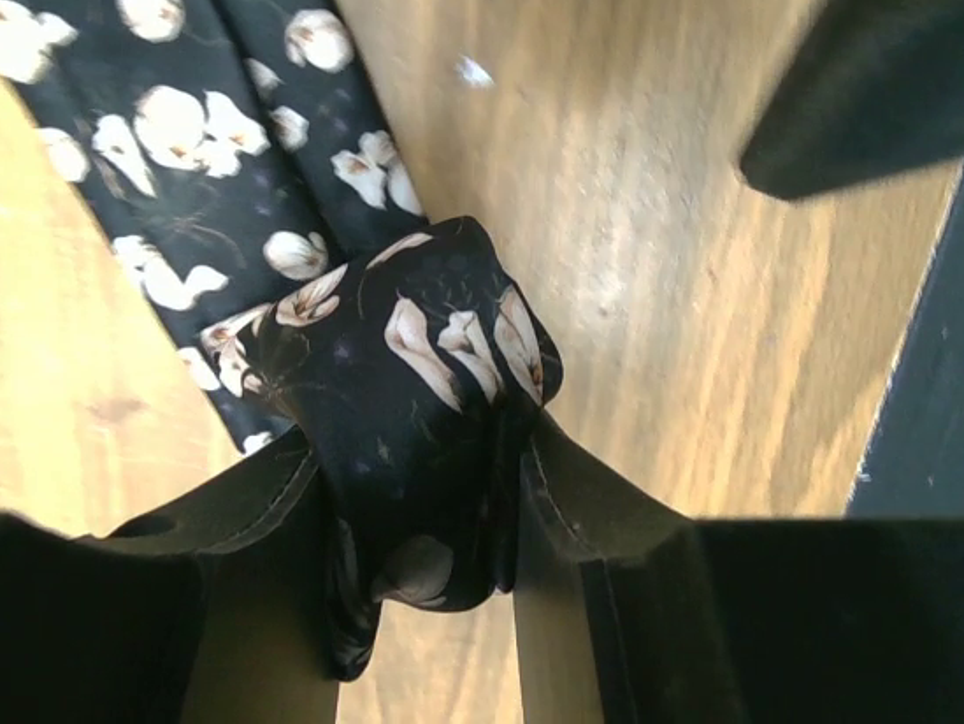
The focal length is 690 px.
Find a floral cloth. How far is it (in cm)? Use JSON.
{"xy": [165, 30], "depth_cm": 13.6}
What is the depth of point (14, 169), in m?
0.150
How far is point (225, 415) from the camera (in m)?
0.163
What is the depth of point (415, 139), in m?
0.150
